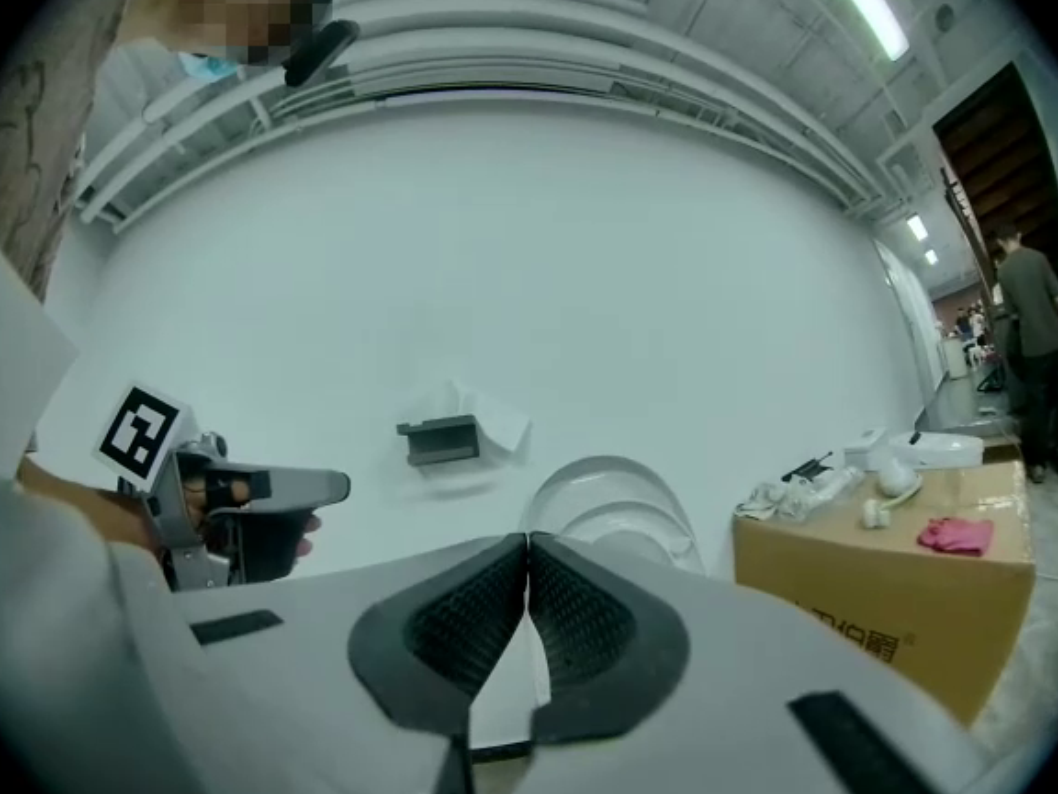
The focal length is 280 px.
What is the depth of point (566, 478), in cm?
52.8
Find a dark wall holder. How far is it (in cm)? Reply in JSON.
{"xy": [441, 443], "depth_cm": 62.5}
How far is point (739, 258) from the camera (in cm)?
96.2
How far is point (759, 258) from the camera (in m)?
0.994
